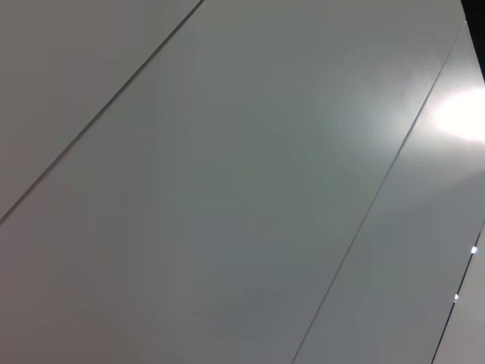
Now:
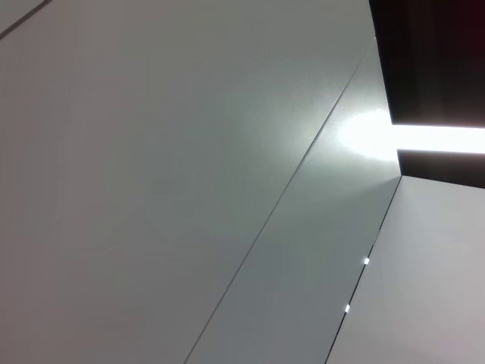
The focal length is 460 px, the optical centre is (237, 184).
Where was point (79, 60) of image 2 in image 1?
[191, 89]
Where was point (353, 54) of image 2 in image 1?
[444, 40]
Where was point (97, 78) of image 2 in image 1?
[206, 102]
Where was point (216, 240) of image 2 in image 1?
[318, 236]
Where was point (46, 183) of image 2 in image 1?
[173, 196]
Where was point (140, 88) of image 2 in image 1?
[242, 105]
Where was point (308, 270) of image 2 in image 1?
[412, 261]
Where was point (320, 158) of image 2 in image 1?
[416, 150]
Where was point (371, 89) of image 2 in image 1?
[466, 74]
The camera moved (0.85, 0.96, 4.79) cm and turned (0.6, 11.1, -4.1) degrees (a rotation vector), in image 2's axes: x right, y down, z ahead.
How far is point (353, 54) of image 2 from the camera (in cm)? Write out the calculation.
Match in image 1: (444, 40)
Lens distortion: small
Corrected for the turn = (444, 40) rotated by (-0.6, -11.1, 4.1) degrees = (353, 66)
Parallax in y = 66 - 54 = 12 px
Pixels from centre = 66 - 184 = -118 px
Depth = (focal length * move down - pixels from centre * move ahead) / parallax = (460 * 0.96 - (-118) * 4.79) / 12 = (441.6 - (-565.22)) / 12 = 1006.82 / 12 = 83.9 cm
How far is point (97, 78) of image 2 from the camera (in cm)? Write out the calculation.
Match in image 1: (206, 102)
Lens distortion: small
Corrected for the turn = (206, 102) rotated by (-0.6, -11.1, 4.1) degrees = (120, 99)
Parallax in x = 120 - 97 = 23 px
Pixels from centre = 120 - 237 = -117 px
Depth = (focal length * move right - pixels from centre * move ahead) / parallax = (460 * 0.85 - (-117) * 4.79) / 23 = (391 - (-560.43)) / 23 = 951.43 / 23 = 41.4 cm
